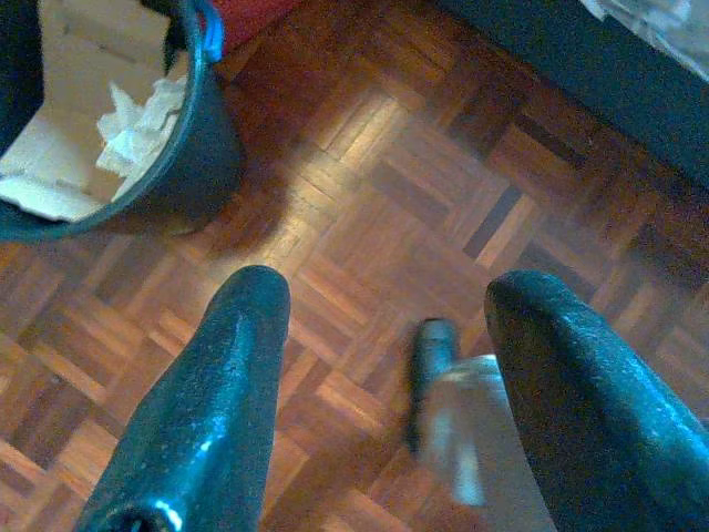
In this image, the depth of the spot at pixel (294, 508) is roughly 64.0 centimetres.
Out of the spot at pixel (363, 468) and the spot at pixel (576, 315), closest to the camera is the spot at pixel (576, 315).
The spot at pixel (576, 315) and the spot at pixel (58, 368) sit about 76.4 centimetres from each other.
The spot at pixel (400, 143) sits 65.8 centimetres from the camera.
